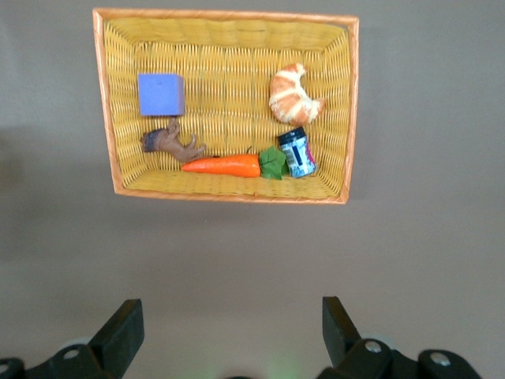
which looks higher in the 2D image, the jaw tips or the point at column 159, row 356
the jaw tips
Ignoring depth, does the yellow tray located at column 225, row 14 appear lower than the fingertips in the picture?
no
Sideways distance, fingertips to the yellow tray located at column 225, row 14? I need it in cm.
left 2.8 centimetres
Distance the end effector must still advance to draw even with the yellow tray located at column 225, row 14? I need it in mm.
around 310 millimetres
